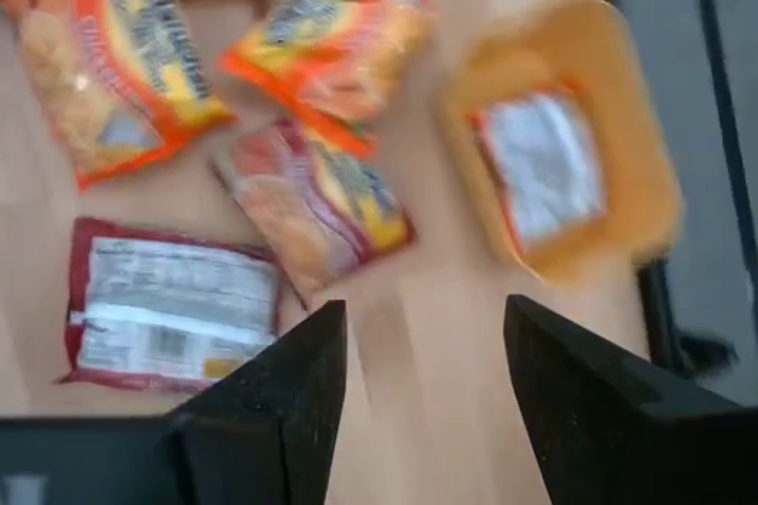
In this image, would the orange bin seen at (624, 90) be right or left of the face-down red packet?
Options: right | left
right
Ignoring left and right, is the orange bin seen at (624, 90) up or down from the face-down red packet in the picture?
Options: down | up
up
